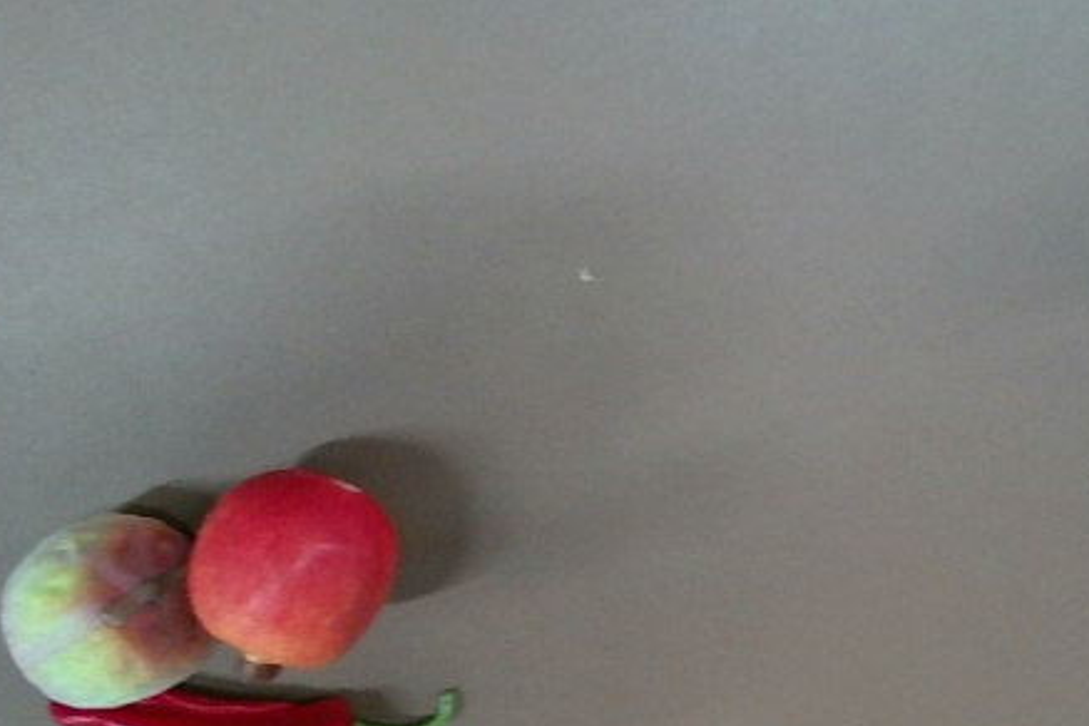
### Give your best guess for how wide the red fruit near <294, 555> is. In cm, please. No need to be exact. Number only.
7

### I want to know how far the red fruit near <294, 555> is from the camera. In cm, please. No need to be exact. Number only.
36

